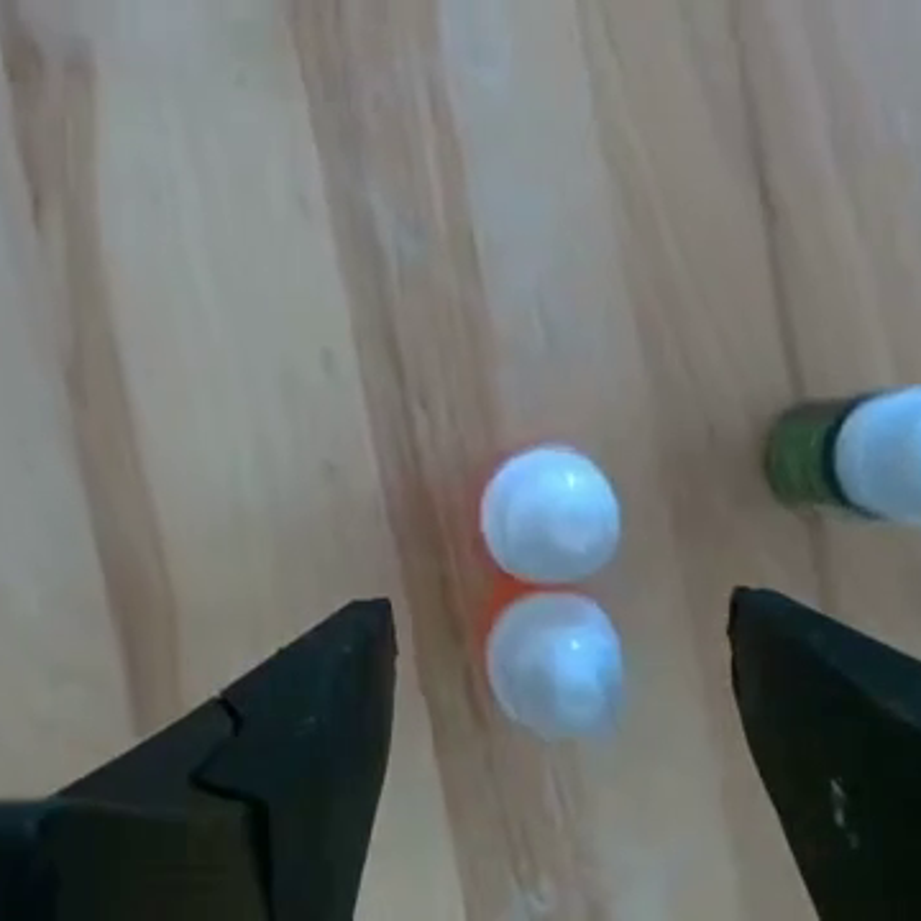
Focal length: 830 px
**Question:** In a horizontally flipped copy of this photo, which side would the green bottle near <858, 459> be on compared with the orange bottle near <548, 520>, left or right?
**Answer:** left

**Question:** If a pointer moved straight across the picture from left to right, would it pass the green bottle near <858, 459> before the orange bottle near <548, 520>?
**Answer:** no

